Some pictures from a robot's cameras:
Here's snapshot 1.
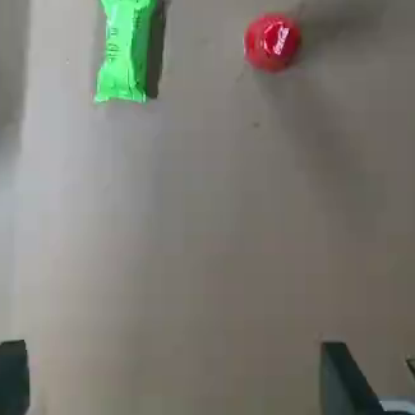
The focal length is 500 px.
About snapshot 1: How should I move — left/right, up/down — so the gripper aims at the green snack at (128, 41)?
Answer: Left by 7.2 cm and up by 14.8 cm.
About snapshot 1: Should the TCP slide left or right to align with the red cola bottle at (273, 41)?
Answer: Right.
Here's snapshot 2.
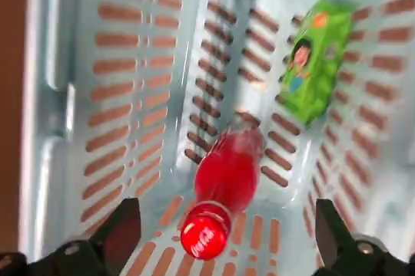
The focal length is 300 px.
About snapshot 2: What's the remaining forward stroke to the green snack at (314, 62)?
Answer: 13.2 cm.
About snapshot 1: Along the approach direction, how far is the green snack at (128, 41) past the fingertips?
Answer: 37.2 cm.
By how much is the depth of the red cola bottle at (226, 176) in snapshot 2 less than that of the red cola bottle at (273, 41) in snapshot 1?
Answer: 16.0 cm.
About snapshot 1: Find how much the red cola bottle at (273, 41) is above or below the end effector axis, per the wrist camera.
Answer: Up by 12.6 cm.
